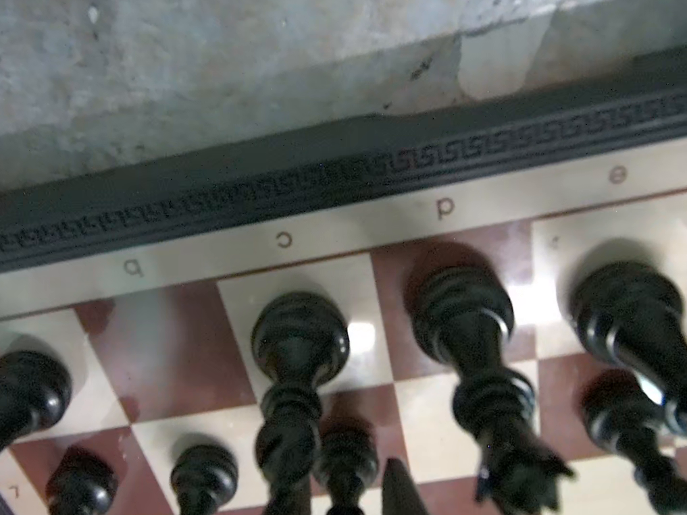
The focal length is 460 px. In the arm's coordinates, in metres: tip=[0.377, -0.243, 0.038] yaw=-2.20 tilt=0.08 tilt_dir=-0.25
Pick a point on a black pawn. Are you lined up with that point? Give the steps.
Black pawn: pixel (344, 474)
Where the gripper would land: (341, 453)
Error right in the image ≈ 0.000 m
Error up in the image ≈ -0.004 m
Image right, in the arm's axes = (cos(yaw), sin(yaw)) = (cos(-2.20), sin(-2.20)) = (-0.589, -0.808)
Image up, in the arm's axes = (-sin(yaw), cos(yaw)) = (0.808, -0.589)
Move = error right * image right + error up * image up = 0.000 * (-0.589, -0.808) + (-0.004) * (0.808, -0.589) = (-0.003, 0.002) m
New position = tip + move = (0.377, -0.243) + (-0.003, 0.002) = (0.374, -0.241) m
Length of the move = sqrt((-0.003)^2 + 0.002^2) = 0.004 m
Lined up (within 0.02 m)? 0.004 < 0.02, so yes
